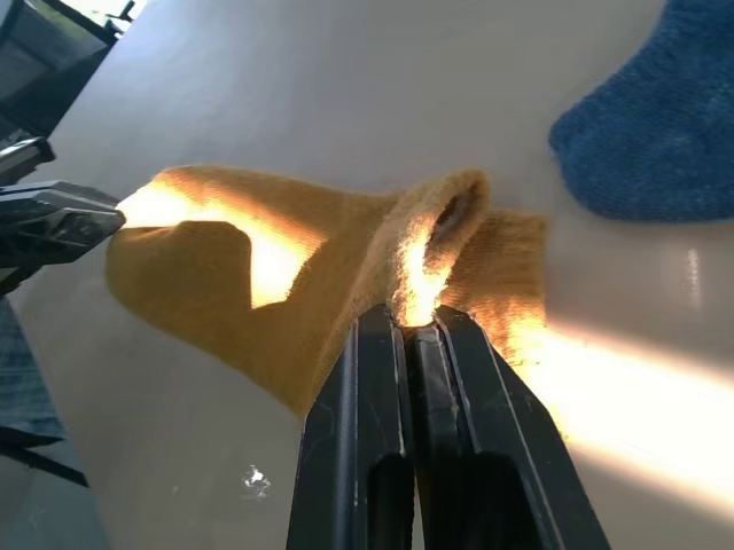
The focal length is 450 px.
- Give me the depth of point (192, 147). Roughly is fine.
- About 37 centimetres
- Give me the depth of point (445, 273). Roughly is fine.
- About 10 centimetres
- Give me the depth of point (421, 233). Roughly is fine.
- About 9 centimetres
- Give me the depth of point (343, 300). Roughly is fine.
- About 14 centimetres
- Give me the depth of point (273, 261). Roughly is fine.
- About 16 centimetres
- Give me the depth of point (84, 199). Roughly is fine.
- About 19 centimetres
